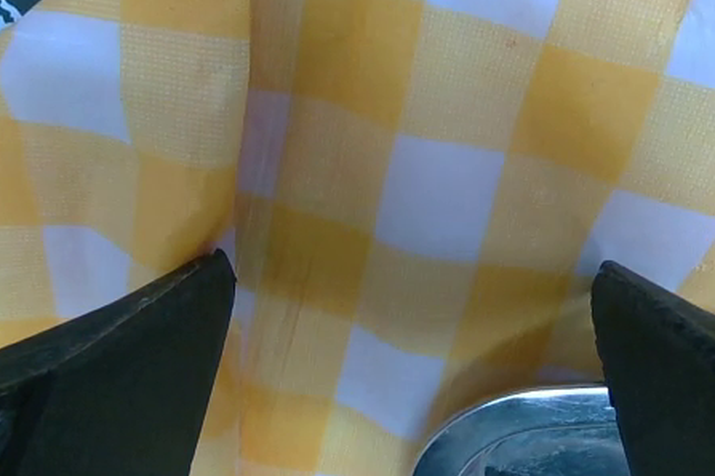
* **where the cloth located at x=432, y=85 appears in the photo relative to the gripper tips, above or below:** Above.
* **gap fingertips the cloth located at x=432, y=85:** 45mm.
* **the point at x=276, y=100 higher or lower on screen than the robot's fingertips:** Higher.
